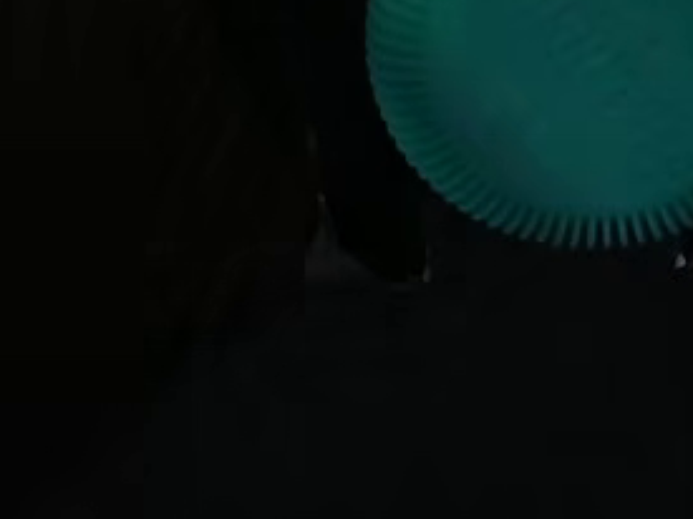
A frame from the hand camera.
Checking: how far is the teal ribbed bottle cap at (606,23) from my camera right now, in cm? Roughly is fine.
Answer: Roughly 7 centimeters.
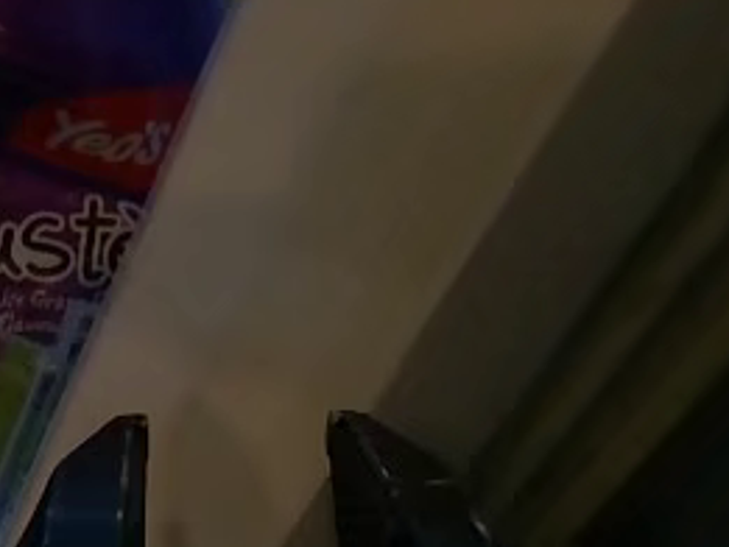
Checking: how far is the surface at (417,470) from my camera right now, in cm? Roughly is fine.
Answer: Roughly 9 centimeters.
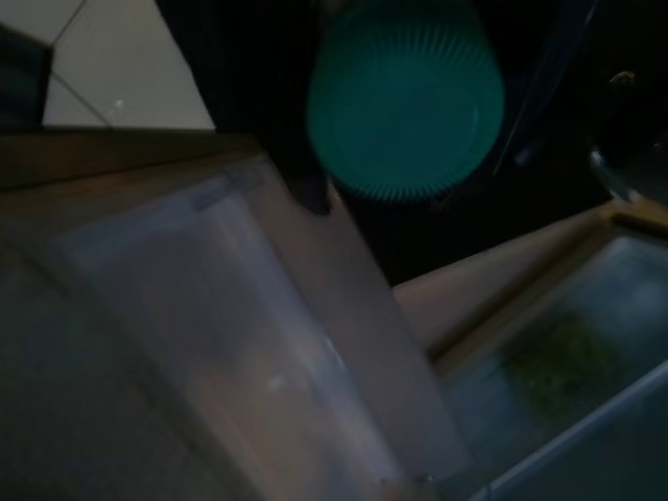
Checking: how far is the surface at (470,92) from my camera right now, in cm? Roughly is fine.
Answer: Roughly 7 centimeters.
